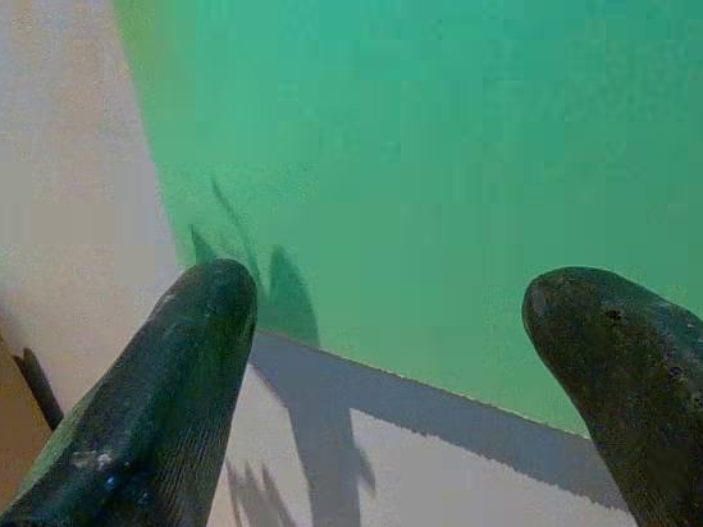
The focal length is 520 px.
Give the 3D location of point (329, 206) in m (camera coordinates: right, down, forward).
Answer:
(-0.011, -0.029, 0.259)

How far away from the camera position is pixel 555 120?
17.9cm

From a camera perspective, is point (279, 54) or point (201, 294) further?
point (279, 54)

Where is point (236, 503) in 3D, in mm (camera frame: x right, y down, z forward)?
(-115, 240, 521)

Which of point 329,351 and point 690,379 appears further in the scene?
point 329,351

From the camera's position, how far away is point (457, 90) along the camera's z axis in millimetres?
194

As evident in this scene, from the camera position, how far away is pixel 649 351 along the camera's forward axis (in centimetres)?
7.0

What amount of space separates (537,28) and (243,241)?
19.8 cm

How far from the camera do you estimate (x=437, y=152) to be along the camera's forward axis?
0.692 feet

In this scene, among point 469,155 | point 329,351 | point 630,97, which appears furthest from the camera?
point 329,351

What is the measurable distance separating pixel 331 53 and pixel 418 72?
1.69 inches

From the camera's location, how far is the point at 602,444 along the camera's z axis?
0.274 feet

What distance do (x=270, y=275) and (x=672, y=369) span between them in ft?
0.838

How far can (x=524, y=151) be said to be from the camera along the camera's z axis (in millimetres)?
190

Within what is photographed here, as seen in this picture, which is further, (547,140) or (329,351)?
(329,351)

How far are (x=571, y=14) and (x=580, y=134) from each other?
3.8 centimetres

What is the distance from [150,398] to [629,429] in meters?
0.066

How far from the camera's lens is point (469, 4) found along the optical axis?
17.8 centimetres

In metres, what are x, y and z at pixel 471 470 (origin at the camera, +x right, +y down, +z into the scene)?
(0.069, 0.119, 0.297)

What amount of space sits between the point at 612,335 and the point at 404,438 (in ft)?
0.875

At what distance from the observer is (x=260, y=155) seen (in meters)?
0.270

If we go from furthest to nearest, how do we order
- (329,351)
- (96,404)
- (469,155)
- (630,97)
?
(329,351) > (469,155) > (630,97) > (96,404)

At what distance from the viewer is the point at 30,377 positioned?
75.2cm
